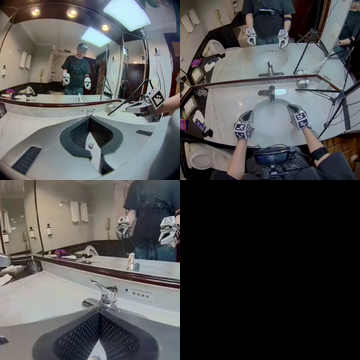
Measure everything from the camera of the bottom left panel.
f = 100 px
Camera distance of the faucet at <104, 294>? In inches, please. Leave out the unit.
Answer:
12.6
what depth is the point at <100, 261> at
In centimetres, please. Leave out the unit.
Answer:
103.5
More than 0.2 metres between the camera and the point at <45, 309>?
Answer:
yes
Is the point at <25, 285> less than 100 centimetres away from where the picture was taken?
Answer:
yes
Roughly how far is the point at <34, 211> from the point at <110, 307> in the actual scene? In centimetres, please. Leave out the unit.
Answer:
152.4
